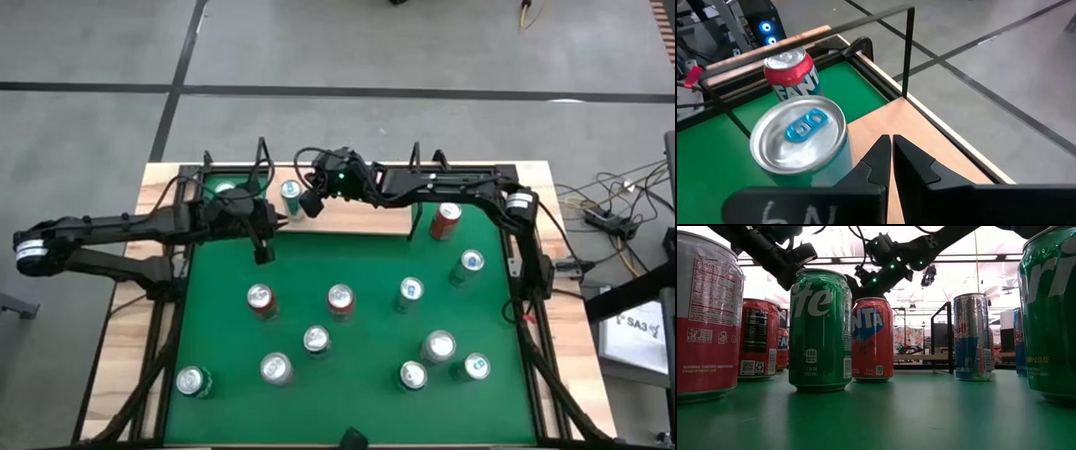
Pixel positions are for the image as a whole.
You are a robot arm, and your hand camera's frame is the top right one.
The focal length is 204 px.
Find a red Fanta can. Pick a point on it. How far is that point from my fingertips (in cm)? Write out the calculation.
Where the fingertips would meet: pixel (894, 146), depth ≈ 10.9 cm
Red Fanta can: pixel (792, 71), depth ≈ 25.5 cm
Ahead = object depth − fingertip depth = 25.5 − 10.9 = 14.6 cm
Right of the fingertips ≈ -11.4 cm
Down from the fingertips ≈ -7.0 cm
Distance = √(ahead² + right² + down²) = √(14.6² + (-11.4)² + (-7.0)²) = 19.8 cm
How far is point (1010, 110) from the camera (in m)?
1.392
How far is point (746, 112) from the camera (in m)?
0.366
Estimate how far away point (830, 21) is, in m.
2.452
